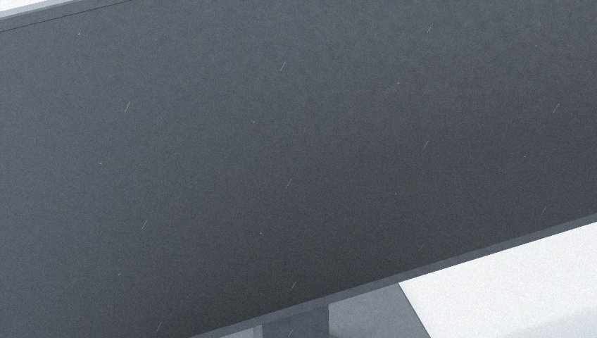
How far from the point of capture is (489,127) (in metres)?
1.039

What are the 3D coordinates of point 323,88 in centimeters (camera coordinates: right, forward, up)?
(1.7, 95.5, 5.4)

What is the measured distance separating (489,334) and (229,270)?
25.8 cm

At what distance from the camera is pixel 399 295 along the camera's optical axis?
3.935ft

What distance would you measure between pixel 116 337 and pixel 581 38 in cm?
39.5

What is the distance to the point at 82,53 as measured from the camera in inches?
34.09

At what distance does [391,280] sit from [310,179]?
146mm

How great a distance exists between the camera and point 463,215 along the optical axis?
42.98 inches

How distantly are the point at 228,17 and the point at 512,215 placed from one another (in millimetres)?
333

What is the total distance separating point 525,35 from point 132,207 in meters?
0.294

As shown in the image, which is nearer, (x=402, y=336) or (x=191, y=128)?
(x=191, y=128)

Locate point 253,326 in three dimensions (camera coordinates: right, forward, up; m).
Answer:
(-0.034, 1.086, -0.119)

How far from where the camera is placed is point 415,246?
1094 millimetres

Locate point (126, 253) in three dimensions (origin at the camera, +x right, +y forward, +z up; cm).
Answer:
(-11.8, 98.7, -5.8)

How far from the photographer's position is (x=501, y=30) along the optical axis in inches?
38.62

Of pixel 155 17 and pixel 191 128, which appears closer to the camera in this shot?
pixel 155 17

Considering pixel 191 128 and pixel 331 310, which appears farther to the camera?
pixel 331 310

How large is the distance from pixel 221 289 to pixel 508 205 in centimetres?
23.3

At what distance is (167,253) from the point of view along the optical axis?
3.285 ft

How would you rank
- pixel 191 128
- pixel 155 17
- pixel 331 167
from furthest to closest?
pixel 331 167, pixel 191 128, pixel 155 17

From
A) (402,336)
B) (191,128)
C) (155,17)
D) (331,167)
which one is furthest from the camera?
(402,336)

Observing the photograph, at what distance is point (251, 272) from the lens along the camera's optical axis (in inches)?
41.18

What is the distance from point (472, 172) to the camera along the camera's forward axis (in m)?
1.063
